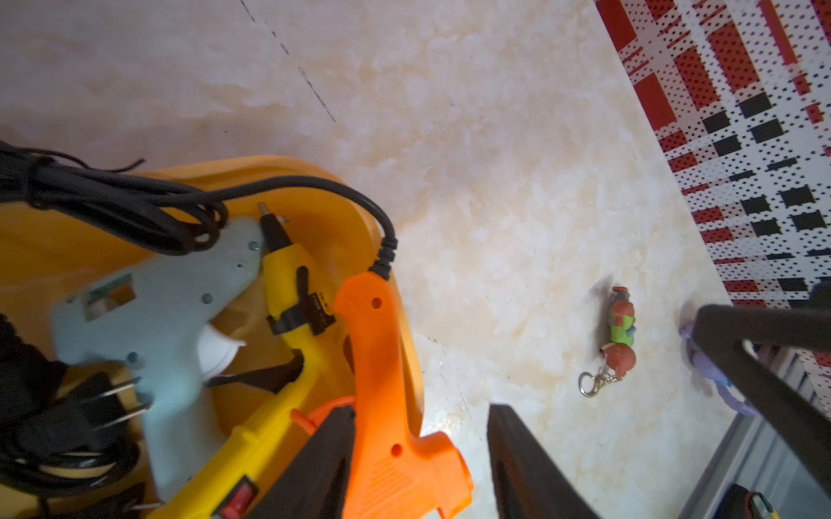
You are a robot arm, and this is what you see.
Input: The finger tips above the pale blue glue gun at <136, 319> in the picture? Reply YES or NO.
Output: NO
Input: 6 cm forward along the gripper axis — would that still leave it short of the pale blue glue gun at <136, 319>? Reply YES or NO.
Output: NO
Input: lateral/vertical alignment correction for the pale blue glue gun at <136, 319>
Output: Left by 13.3 cm, up by 0.1 cm
